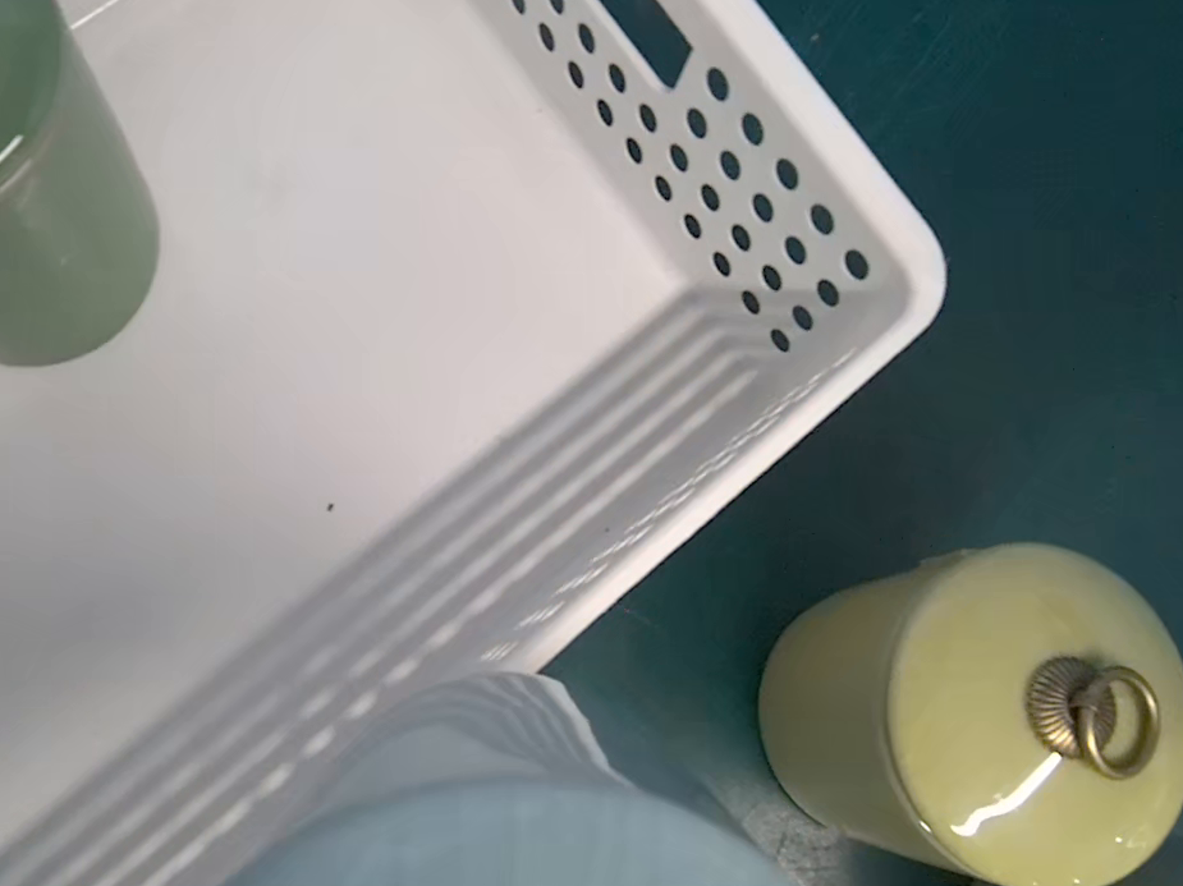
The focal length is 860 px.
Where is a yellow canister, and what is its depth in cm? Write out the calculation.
Position in the image: (972, 706)
Edge pixels: (936, 863), (1032, 543)
Size in pixels = √((1032 − 936)² + (863 − 543)²) = 334 px
Actual size ≈ 7.5 cm
Depth = focal length × actual size ÷ size in pixels = 860 × 7.5 ÷ 334 = 19.3 cm
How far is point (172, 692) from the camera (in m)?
0.258
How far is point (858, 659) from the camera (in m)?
0.223
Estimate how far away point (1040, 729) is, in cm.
19.6
